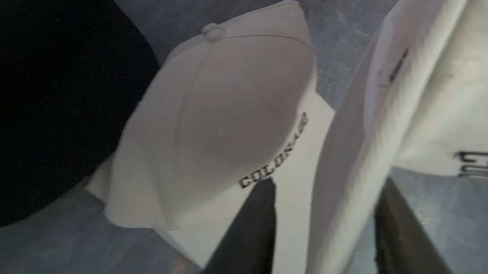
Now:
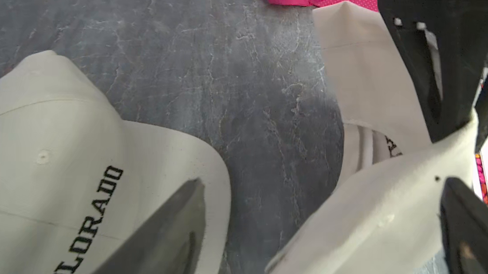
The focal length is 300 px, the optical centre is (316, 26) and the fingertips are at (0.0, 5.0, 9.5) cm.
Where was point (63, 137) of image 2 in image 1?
[302, 74]
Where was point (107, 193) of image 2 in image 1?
[299, 132]
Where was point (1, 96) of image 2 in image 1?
[274, 21]
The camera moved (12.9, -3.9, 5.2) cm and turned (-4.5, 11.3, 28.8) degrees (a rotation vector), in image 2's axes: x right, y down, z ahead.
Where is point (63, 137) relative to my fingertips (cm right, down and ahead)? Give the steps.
In image 1: (302, 74)
Lens distortion: small
Corrected for the turn = (302, 74) rotated by (4.5, -11.3, -28.8) degrees = (264, 67)
Disparity in x = 264 - 63 = 201 px
Pixels from centre = 264 - 316 = -52 px
Depth = (focal length * move right - pixels from centre * move ahead) / disparity = (300 * 12.9 - (-52) * 5.2) / 201 = (3870 - (-270.4)) / 201 = 4140.4 / 201 = 20.6 cm
Right of the camera ≈ -17.5 cm
Down from the camera ≈ 7.2 cm
Offset = (right, down, depth) - fingertips = (-17.5, 7.2, 20.6) - (0.0, 5.0, 9.5) = (-17.5, 2.2, 11.1) cm
Between the fingers? no
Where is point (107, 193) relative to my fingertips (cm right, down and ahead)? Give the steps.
In image 1: (299, 132)
Lens distortion: small
Corrected for the turn = (299, 132) rotated by (4.5, -11.3, -28.8) degrees = (290, 118)
Disparity in x = 290 - 107 = 183 px
Pixels from centre = 290 - 316 = -26 px
Depth = (focal length * move right - pixels from centre * move ahead) / disparity = (300 * 12.9 - (-26) * 5.2) / 183 = (3870 - (-135.2)) / 183 = 4005.2 / 183 = 21.9 cm
Right of the camera ≈ -15.4 cm
Down from the camera ≈ 11.5 cm
Offset = (right, down, depth) - fingertips = (-15.4, 11.5, 21.9) - (0.0, 5.0, 9.5) = (-15.4, 6.5, 12.4) cm
Between the fingers? no
